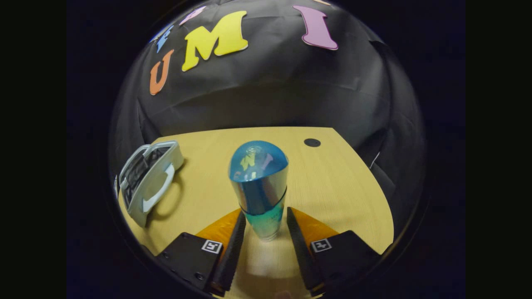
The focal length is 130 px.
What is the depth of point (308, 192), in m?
0.223
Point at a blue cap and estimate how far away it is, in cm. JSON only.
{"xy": [259, 161], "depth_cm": 7.3}
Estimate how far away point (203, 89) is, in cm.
44.1
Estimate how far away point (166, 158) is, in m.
0.238
